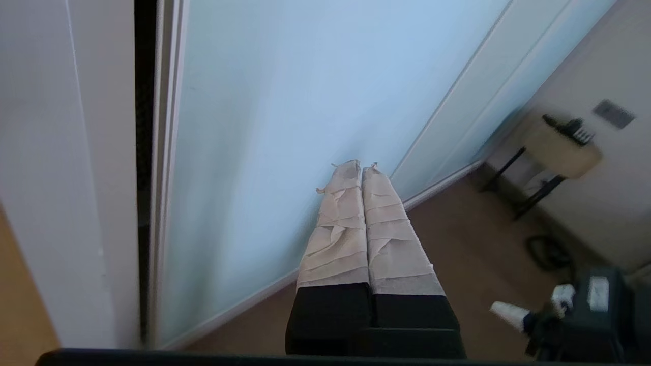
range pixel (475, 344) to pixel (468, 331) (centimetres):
6
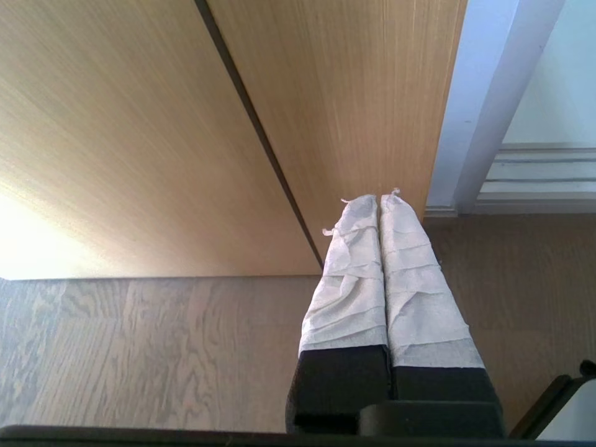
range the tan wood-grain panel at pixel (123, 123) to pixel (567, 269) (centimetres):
73
